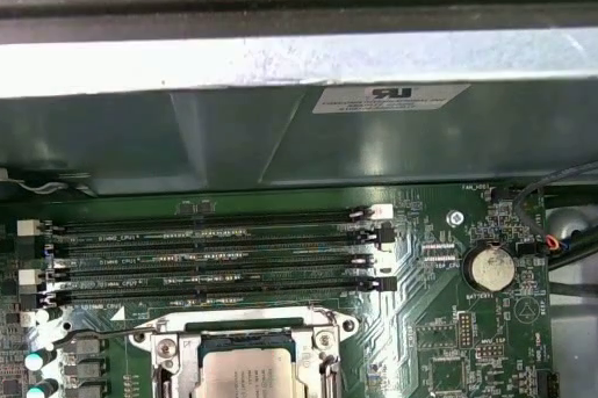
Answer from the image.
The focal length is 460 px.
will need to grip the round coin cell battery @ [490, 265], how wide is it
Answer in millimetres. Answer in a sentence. Measured across, the round coin cell battery @ [490, 265] comes to 23 mm.
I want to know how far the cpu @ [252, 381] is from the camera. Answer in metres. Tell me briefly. The cpu @ [252, 381] lies at roughly 0.202 m from the camera.
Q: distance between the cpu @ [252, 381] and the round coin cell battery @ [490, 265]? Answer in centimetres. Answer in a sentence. The real-world distance between the cpu @ [252, 381] and the round coin cell battery @ [490, 265] is approximately 12.0 cm.
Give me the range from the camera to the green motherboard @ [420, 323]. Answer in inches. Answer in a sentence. The range from the camera to the green motherboard @ [420, 323] is 8.4 in.
